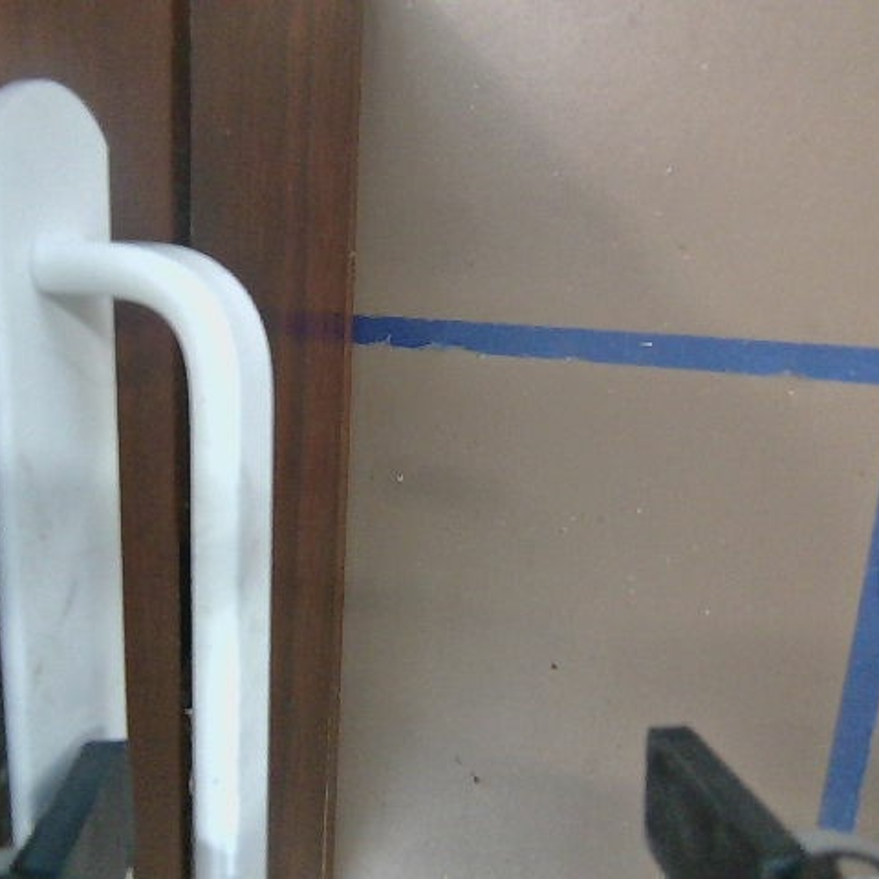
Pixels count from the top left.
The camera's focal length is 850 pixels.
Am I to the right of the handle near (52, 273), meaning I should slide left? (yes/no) Yes
